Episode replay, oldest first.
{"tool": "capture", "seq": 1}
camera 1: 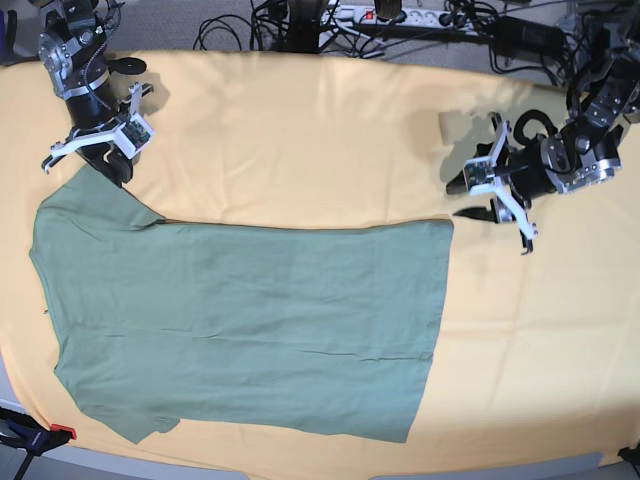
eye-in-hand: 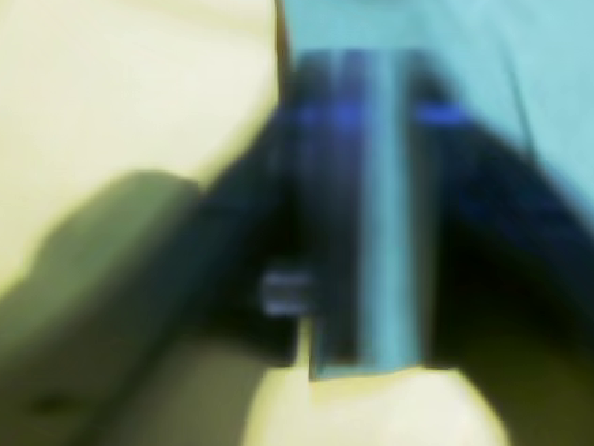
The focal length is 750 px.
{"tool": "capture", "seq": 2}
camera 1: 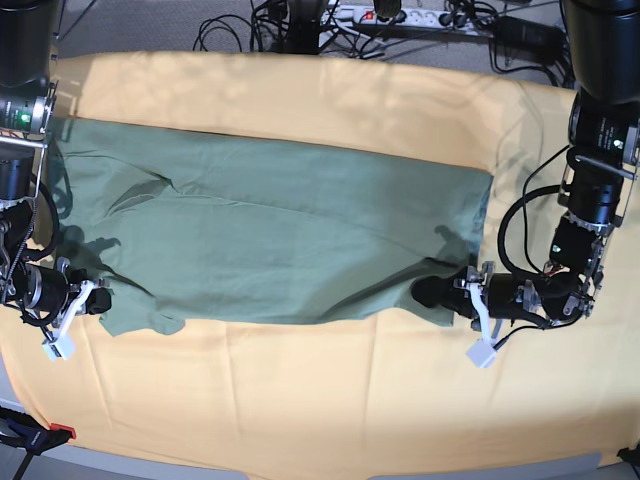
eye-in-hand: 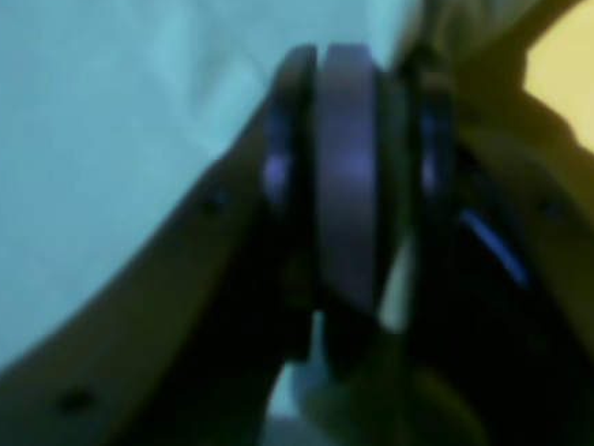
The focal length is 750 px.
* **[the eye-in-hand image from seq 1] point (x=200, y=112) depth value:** 17.1 cm
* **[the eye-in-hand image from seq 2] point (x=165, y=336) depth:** 6.8 cm
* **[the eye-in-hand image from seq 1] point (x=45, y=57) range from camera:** 15.0 cm
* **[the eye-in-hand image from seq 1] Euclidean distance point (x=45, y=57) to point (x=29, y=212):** 3.0 cm
